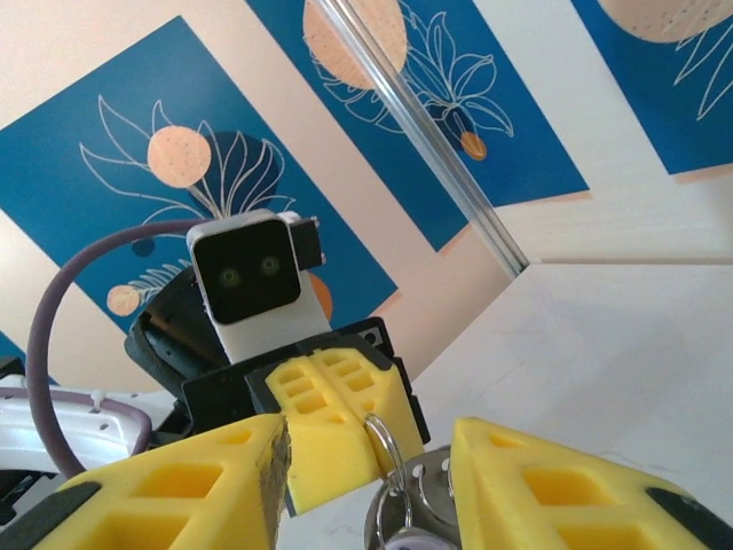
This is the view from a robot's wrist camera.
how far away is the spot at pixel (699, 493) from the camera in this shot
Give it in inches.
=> 14.5
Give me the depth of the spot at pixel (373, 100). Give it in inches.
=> 34.0
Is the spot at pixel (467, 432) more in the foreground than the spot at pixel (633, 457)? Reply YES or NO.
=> YES
